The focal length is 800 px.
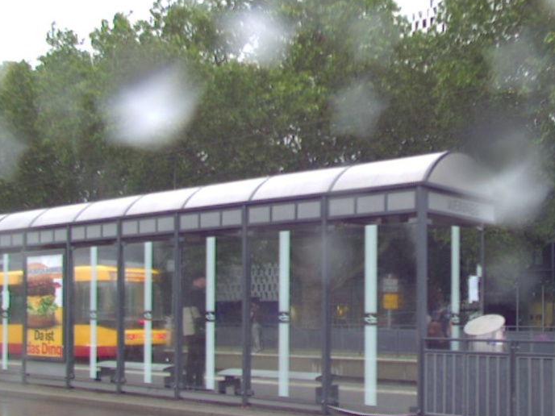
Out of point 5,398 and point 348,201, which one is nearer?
point 348,201

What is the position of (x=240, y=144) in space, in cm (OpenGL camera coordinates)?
(-187, 310, -4222)

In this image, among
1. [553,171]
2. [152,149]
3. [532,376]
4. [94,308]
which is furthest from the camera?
[152,149]

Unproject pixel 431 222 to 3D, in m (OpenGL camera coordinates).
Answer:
(2.11, -0.19, -10.96)

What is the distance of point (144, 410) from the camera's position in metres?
10.9

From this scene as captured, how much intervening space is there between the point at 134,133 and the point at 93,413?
2645 cm

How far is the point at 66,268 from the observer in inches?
533

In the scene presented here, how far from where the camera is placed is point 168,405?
1100 centimetres

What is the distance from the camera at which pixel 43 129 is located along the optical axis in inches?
1608

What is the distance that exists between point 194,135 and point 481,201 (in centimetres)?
2943

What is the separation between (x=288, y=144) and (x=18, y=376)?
24582 mm

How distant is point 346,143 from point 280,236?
81.3 feet

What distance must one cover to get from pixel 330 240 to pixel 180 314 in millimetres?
2919

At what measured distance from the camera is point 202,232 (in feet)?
37.4

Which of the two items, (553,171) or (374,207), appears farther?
(553,171)

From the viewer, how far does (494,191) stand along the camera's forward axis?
10.3m

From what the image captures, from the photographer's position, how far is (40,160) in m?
49.3

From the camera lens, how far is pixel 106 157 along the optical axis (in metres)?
40.7

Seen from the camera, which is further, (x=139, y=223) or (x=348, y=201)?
(x=139, y=223)

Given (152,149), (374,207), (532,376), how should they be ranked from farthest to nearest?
1. (152,149)
2. (374,207)
3. (532,376)

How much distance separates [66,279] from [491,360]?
7.81 m

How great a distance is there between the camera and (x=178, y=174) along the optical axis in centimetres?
4660

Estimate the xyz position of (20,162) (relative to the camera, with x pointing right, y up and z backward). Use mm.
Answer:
(-17013, 2828, -54416)
